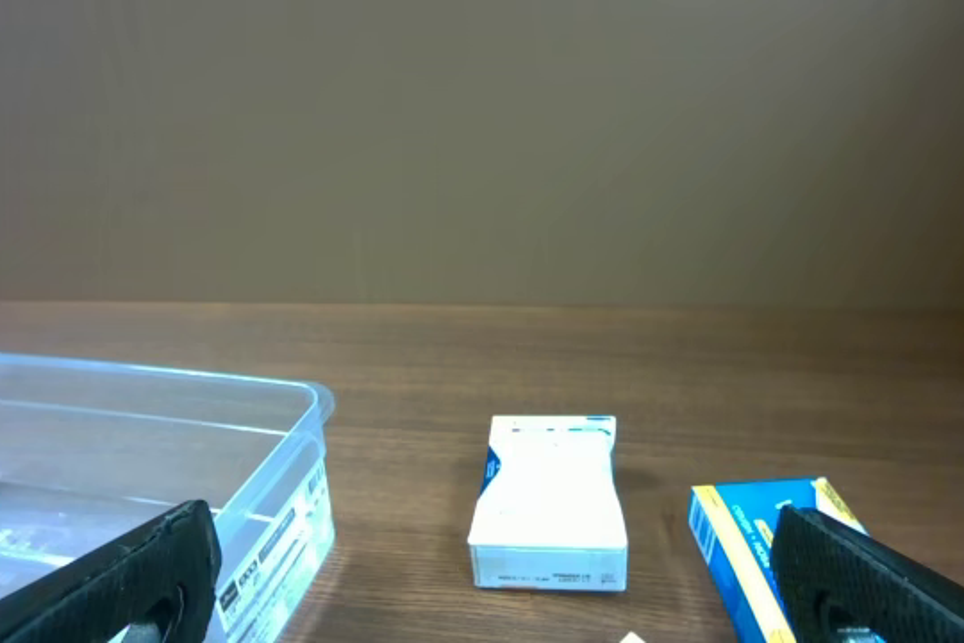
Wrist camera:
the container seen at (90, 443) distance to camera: 36.2 cm
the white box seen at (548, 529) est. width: 7.5 cm
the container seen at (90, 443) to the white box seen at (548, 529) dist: 29.5 cm
